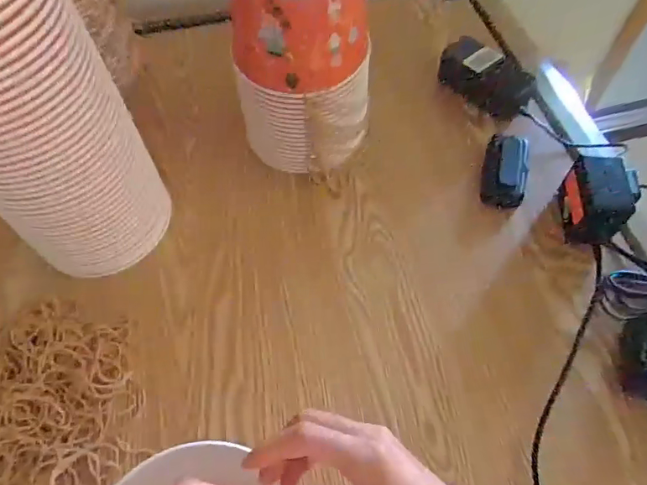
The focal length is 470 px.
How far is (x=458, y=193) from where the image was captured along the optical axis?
601 mm

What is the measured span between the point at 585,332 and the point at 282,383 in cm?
32.0

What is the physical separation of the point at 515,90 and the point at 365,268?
1.079 ft

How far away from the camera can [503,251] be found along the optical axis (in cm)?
56.0

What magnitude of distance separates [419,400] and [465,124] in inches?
14.98

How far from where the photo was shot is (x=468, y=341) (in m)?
0.505

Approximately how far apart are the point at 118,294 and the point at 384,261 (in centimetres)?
30.9

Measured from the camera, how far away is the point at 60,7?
1.296 ft

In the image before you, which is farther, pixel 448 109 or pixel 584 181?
pixel 448 109

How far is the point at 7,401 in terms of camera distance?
1.467 ft

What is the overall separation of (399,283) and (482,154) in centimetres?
22.1

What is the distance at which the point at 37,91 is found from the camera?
0.415m

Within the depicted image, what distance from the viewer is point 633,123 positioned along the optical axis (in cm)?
144.8

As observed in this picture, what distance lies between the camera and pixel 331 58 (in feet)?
1.610

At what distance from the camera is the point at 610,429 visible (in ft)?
1.510

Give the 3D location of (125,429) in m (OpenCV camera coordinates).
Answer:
(-0.195, 0.184, 0.460)

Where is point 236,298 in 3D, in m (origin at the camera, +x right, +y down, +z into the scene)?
(-0.099, 0.063, 0.533)

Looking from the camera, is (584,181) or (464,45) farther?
(464,45)

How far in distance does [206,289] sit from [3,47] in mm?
296

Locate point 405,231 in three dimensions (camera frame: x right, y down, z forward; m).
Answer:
(0.099, -0.014, 0.575)

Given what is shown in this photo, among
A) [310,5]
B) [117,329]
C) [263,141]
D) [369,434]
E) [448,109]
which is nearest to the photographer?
[369,434]

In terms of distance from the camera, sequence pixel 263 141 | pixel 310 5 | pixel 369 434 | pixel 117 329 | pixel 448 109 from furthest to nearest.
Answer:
1. pixel 448 109
2. pixel 263 141
3. pixel 117 329
4. pixel 310 5
5. pixel 369 434

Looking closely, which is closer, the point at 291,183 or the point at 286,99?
the point at 286,99
